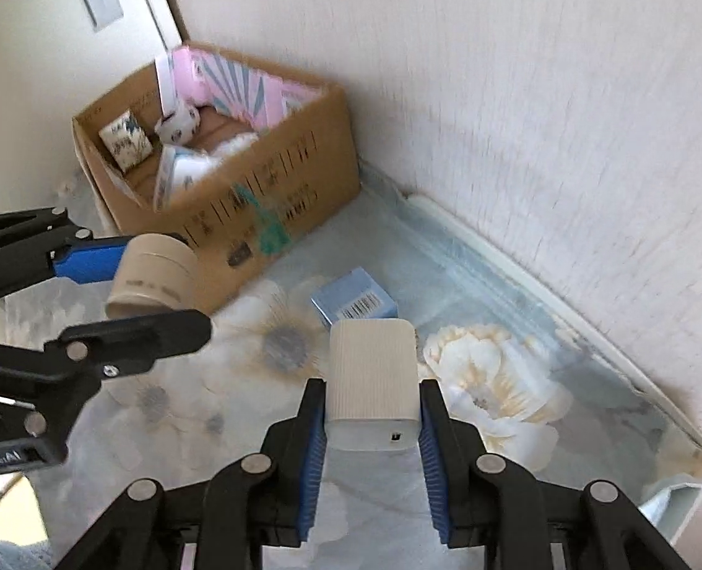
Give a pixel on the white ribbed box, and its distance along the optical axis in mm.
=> (372, 378), 103 millimeters
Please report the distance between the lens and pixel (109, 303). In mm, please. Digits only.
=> 118
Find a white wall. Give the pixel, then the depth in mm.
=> (586, 122), 113 millimeters
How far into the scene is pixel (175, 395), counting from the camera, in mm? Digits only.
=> 223
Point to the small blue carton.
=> (354, 301)
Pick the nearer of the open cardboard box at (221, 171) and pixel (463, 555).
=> pixel (463, 555)
